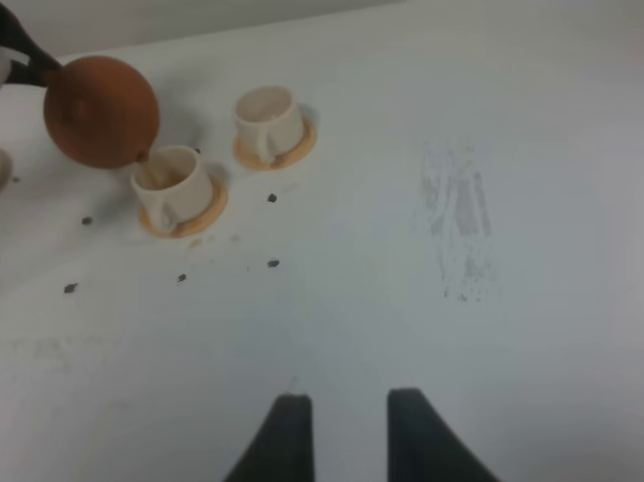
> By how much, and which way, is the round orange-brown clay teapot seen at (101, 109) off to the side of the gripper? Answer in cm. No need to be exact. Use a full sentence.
Taken left-right from the claw, the round orange-brown clay teapot seen at (101, 109) is located 16cm left.
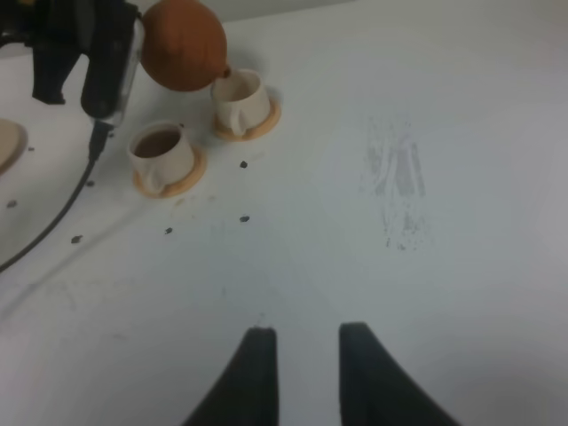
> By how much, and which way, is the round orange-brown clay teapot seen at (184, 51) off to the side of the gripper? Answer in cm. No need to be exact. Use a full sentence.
Taken left-right from the claw, the round orange-brown clay teapot seen at (184, 51) is located 8cm left.
